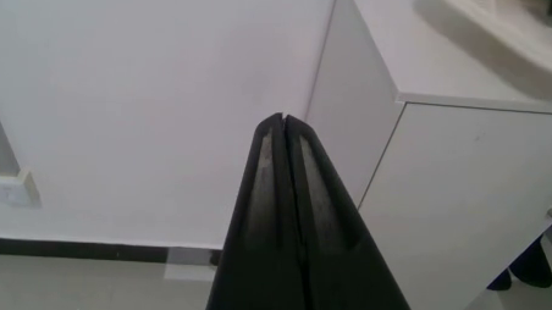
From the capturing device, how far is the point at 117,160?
0.798 m

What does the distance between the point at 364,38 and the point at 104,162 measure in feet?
1.940

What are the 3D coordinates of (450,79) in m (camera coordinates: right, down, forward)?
(0.166, -0.072, 0.387)

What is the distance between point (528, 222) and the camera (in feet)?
1.740

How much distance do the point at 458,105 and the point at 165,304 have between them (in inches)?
34.33

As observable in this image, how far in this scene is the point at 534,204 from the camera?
50.3cm

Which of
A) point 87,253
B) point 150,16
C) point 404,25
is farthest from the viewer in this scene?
point 87,253

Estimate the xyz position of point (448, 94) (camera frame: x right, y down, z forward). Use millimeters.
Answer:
(157, -55, 368)

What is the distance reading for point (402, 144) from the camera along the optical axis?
40.4 cm

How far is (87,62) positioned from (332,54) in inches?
16.04

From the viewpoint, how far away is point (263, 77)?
2.268ft

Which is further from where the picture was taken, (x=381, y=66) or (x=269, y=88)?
(x=269, y=88)

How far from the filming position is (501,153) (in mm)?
429

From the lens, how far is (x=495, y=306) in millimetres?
984

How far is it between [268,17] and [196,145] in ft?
0.982

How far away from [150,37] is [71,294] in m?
0.707

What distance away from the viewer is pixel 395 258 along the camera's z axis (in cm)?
56.5

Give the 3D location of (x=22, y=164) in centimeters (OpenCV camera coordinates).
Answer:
(-53.0, 1.9, 78.1)

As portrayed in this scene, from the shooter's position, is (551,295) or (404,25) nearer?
(404,25)

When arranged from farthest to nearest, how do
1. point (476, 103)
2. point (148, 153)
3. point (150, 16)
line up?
point (148, 153), point (150, 16), point (476, 103)

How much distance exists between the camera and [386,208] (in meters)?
0.478

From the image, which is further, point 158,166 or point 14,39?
point 158,166

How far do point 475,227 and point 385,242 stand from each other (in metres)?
0.118
